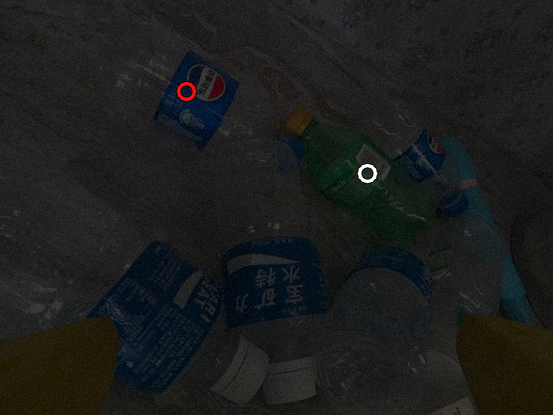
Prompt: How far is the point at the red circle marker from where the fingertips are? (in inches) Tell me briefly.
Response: approx 7.3 inches

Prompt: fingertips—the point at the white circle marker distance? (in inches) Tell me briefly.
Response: The gap is 8.2 inches.

